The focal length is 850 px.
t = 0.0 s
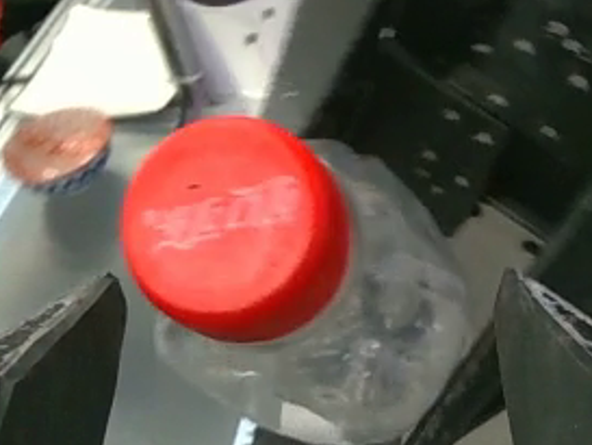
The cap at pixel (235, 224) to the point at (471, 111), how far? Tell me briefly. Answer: My estimate is 115 millimeters.
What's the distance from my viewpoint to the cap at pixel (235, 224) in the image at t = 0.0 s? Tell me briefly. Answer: It's roughly 109 millimeters from the lens.
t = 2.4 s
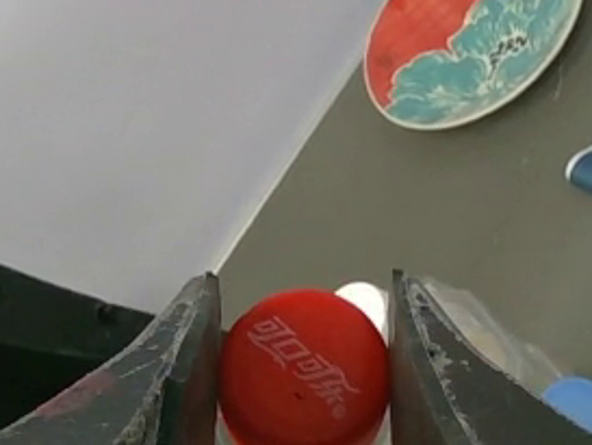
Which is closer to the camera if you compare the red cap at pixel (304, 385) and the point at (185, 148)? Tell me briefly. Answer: The red cap at pixel (304, 385), I think.
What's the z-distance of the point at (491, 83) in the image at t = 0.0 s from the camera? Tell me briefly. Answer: About 199 millimeters from the camera.
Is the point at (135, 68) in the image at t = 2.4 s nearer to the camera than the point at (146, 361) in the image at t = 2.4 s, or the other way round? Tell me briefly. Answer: The point at (146, 361) in the image at t = 2.4 s is in front.
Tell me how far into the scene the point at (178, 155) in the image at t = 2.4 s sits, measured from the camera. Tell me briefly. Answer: The depth is 854 millimeters.
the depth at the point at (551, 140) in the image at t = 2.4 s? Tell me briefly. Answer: Estimated at 647 millimeters.
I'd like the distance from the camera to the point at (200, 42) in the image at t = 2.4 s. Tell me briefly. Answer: 817 millimeters or so.
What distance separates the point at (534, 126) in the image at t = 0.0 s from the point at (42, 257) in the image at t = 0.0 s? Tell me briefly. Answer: Around 737 millimeters, point to point.
